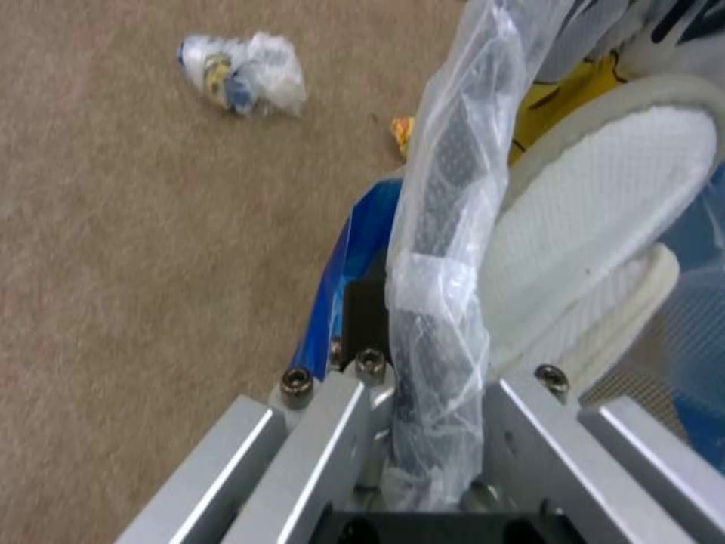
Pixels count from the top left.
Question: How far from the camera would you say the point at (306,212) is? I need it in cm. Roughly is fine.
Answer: around 46 centimetres

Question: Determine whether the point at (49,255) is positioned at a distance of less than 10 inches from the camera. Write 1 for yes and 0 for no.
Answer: 0

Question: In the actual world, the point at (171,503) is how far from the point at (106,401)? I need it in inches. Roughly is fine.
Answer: around 15 inches

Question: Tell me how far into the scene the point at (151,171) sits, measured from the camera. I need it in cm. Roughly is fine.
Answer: around 43 centimetres

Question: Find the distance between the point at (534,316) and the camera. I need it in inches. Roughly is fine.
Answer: around 6 inches

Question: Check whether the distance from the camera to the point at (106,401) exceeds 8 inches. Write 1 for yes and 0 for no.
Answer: 1

